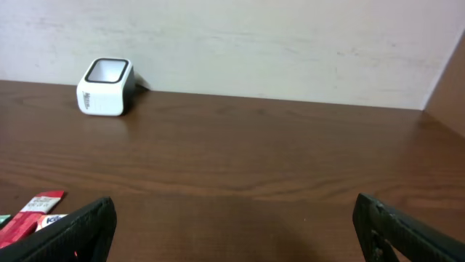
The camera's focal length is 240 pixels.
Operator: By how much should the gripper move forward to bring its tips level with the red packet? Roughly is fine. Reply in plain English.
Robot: Estimated 108mm.
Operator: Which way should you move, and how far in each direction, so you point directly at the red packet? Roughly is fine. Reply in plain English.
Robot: Adjust 223mm left and 125mm down.
